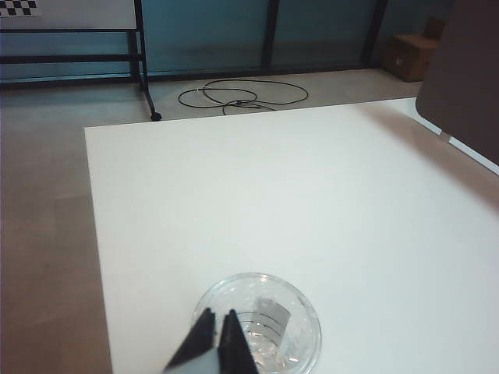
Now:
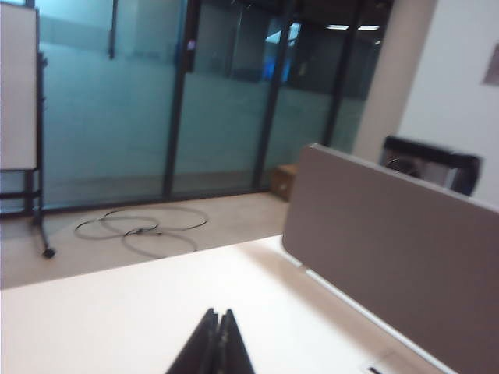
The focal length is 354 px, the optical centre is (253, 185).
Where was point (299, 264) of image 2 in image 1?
[439, 131]
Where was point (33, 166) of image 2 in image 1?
[134, 26]
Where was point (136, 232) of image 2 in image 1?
[236, 103]
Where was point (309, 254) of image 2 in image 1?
[459, 117]
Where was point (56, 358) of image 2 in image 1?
[157, 196]
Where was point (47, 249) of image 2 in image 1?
[154, 113]
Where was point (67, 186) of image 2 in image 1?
[168, 53]
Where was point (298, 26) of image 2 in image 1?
out of view
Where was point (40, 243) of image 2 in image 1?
[147, 107]
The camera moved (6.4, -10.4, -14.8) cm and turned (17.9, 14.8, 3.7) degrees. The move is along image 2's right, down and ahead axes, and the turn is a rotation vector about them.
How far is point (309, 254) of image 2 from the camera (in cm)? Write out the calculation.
Same point in image 1: (459, 117)
Lens distortion: small
Corrected for the turn = (459, 117) rotated by (-17.9, -14.8, -3.7) degrees = (347, 221)
Shift in x = 347 − 309 = 38 px
Pixels from centre = 347 − 253 = 94 px
Depth = (focal length × move right − pixels from centre × move ahead) / shift = (354 × 6.4 − 94 × (-14.8)) / 38 = (2265.6 − (-1391.2)) / 38 = 3656.8 / 38 = 96.2 cm
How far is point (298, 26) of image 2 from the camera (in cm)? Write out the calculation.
Same point in image 1: out of view, so can't triangulate
Estimated depth ≈ 337.5 cm
